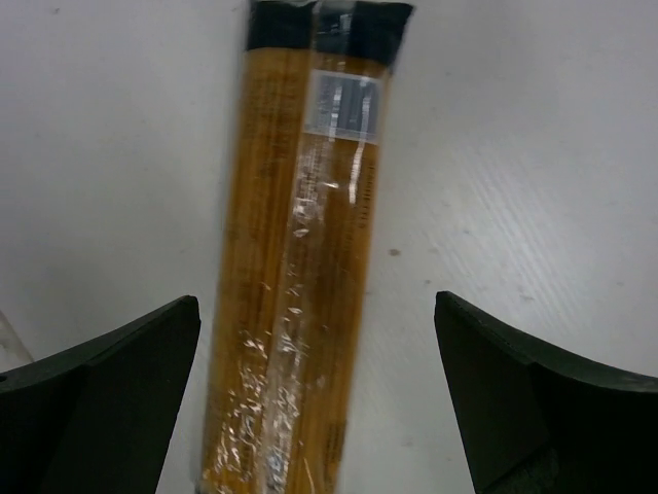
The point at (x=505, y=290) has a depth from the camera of 8.7 inches.
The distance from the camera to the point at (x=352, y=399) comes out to 8.9 inches.
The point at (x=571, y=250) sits 8.7 inches from the camera.
